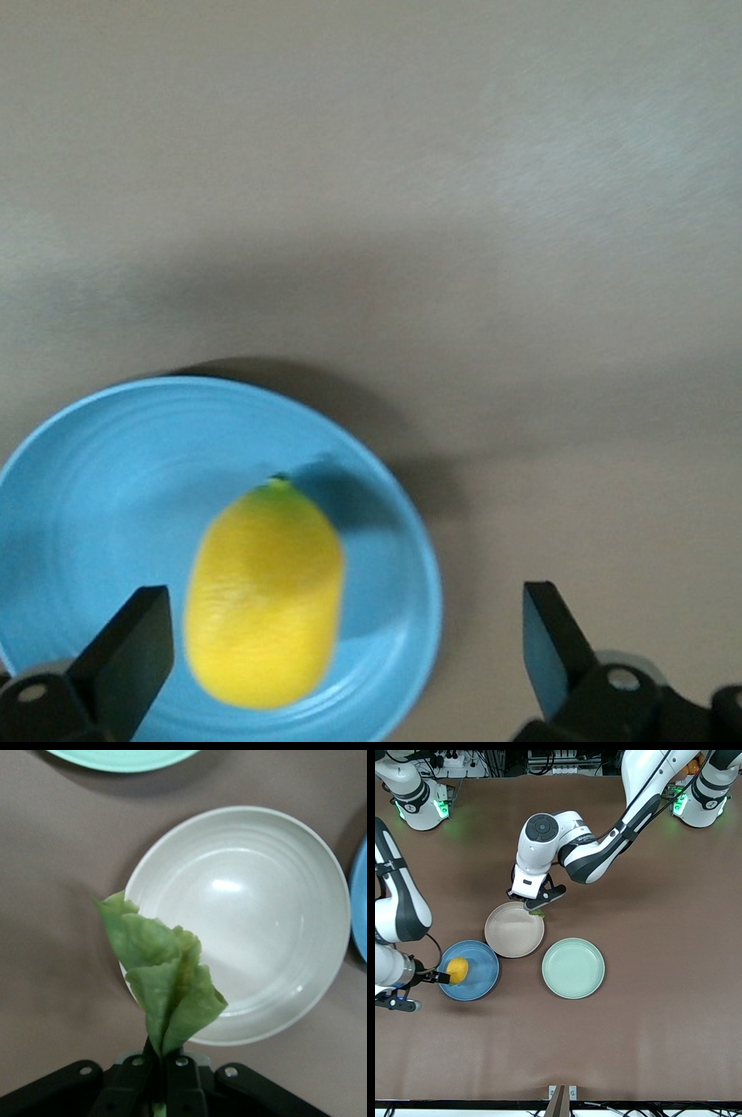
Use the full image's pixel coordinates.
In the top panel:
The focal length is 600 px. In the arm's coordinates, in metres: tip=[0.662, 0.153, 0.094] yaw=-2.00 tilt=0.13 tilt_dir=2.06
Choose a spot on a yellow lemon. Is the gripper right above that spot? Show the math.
Yellow lemon: at (266, 594)
Spot straight below the gripper: (375, 477)
Gap right in the image ≈ -0.035 m
Gap up in the image ≈ -0.028 m
Image right, in the arm's axes = (cos(yaw), sin(yaw)) = (cos(-2.00), sin(-2.00)) = (-0.416, -0.909)
Image up, in the arm's axes = (-sin(yaw), cos(yaw)) = (0.909, -0.416)
Move = gap right × image right + gap up × image up = -0.035 × (-0.416, -0.909) + (-0.028) × (0.909, -0.416) = (-0.011, 0.043) m
Target = tip + move = (0.662, 0.153) + (-0.011, 0.043) = (0.651, 0.196) m
Distance to move = √((-0.011)² + 0.043²) = 0.044 m
Lined up (within 0.02 m)? 0.044 ≥ 0.02, so no
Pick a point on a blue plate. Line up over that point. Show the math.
Blue plate: at (76, 494)
Spot straight below the gripper: (375, 477)
Gap right in the image ≈ -0.132 m
Gap up in the image ≈ -0.013 m
Image right, in the arm's axes = (cos(yaw), sin(yaw)) = (cos(-2.00), sin(-2.00)) = (-0.416, -0.909)
Image up, in the arm's axes = (-sin(yaw), cos(yaw)) = (0.909, -0.416)
Move = gap right × image right + gap up × image up = -0.132 × (-0.416, -0.909) + (-0.013) × (0.909, -0.416) = (0.043, 0.125) m
Target = tip + move = (0.662, 0.153) + (0.043, 0.125) = (0.705, 0.278) m
Distance to move = √(0.043² + 0.125²) = 0.132 m
Lined up before the move (within 0.02 m)? 0.132 ≥ 0.02, so no
